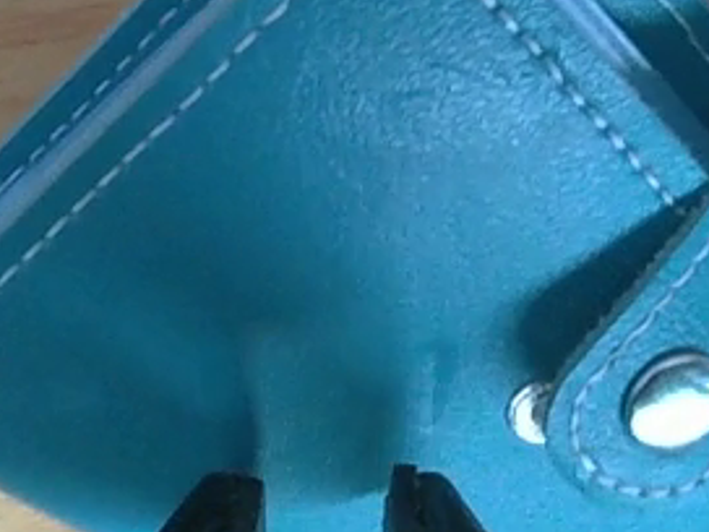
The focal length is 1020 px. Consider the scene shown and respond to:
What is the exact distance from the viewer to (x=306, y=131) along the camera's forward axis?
0.077 metres

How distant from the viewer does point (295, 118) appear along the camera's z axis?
0.076 metres

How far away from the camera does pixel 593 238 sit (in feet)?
0.286

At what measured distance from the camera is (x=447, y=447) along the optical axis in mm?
99

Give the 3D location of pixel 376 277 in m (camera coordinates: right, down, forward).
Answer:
(0.002, 0.001, 0.086)

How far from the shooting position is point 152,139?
0.076m

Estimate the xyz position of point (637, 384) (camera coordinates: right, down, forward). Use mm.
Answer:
(25, 10, 91)

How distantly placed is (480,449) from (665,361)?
0.020 m

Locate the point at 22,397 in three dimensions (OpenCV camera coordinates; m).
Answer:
(-0.029, 0.011, 0.088)

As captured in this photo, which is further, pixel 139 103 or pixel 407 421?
pixel 407 421

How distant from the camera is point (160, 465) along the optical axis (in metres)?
0.095

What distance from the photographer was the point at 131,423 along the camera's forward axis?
0.092m

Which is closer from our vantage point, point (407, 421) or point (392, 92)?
point (392, 92)

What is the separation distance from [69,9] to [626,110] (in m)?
0.049

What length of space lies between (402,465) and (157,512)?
0.079 feet

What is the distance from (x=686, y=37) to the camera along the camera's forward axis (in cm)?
9.4

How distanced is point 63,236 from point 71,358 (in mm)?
12

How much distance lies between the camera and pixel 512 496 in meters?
0.105

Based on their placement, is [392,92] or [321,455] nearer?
[392,92]
